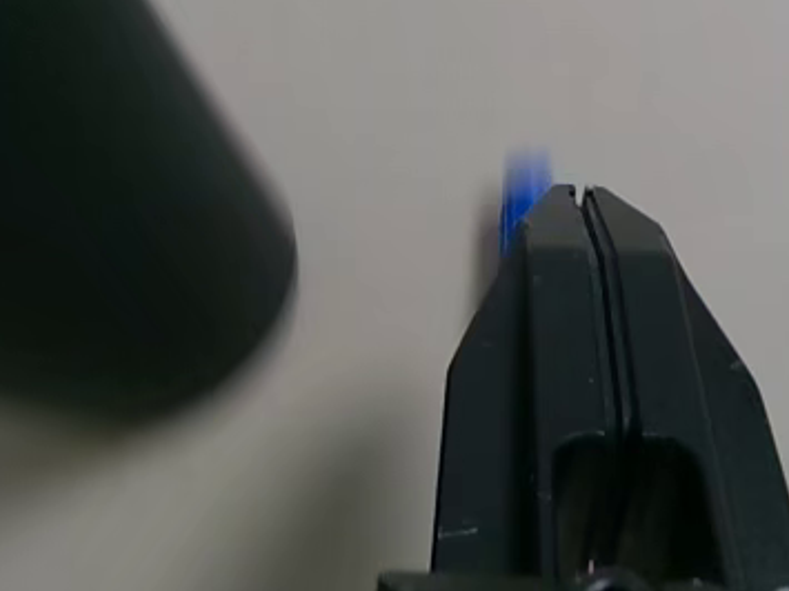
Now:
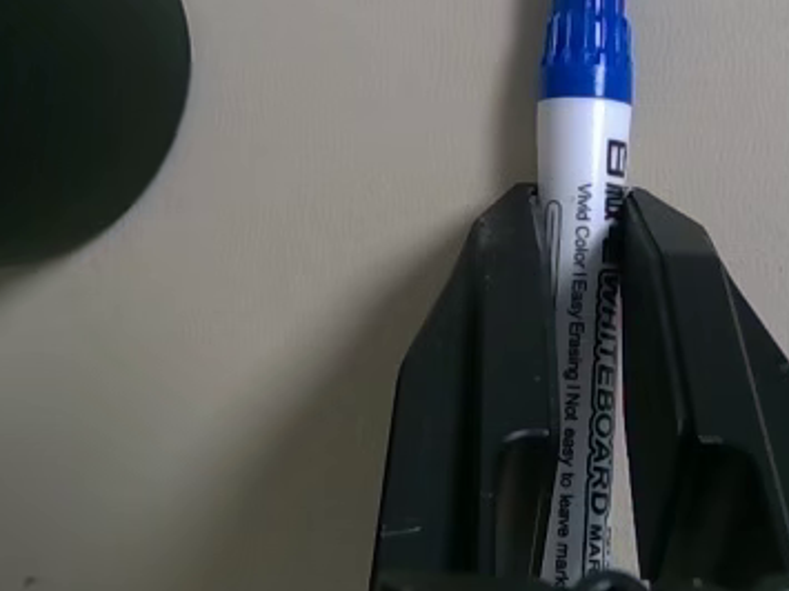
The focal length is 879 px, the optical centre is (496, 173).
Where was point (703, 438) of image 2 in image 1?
on the gripper
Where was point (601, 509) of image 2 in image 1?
out of view
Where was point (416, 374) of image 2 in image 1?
on the gripper
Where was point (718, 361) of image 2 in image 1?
on the gripper
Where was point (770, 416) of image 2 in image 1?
on the gripper
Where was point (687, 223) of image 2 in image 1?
on the gripper
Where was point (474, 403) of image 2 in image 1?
on the gripper
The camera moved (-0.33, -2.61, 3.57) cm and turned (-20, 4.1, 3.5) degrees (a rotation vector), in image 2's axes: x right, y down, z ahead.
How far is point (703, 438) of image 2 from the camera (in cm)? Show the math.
In image 1: it moves with the camera, so can't triangulate
Estimated depth ≈ 7.9 cm
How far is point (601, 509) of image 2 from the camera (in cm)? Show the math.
In image 1: out of view, so can't triangulate
Estimated depth ≈ 11.3 cm
